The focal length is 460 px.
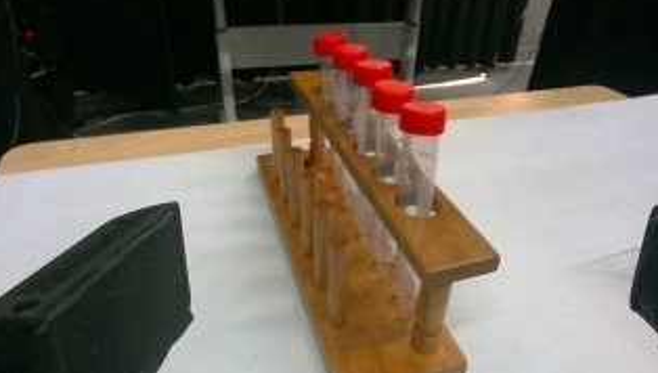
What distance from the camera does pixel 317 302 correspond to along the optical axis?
25.7 centimetres

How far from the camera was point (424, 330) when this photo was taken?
22.0 centimetres

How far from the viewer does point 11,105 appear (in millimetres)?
1257

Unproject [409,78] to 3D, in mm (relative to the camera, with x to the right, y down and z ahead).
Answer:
(342, -452, 1910)

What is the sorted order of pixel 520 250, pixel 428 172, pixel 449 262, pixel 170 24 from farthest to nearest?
pixel 170 24
pixel 520 250
pixel 428 172
pixel 449 262

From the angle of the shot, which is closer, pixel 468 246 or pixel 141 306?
pixel 141 306

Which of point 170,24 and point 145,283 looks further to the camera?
point 170,24

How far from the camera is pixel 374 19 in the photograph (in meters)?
2.19

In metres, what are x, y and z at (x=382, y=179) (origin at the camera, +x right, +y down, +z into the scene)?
(0.028, -0.004, 0.237)

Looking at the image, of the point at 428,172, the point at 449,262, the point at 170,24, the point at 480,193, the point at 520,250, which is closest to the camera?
the point at 449,262

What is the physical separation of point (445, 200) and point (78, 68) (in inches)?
78.63

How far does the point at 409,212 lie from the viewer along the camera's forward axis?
0.22 metres

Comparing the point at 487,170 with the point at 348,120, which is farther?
the point at 487,170

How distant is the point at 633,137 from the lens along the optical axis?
49.5cm

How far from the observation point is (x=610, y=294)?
287mm

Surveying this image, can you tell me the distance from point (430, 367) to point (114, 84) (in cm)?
184.3

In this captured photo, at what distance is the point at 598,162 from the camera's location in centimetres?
44.1

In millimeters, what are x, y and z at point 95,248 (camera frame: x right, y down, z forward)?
(-36, 10, 73)

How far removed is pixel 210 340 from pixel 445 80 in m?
2.38

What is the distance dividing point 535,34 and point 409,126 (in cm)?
288.7

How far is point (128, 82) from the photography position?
1734mm

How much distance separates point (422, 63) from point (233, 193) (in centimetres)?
228.2

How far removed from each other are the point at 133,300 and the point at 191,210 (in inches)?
11.41
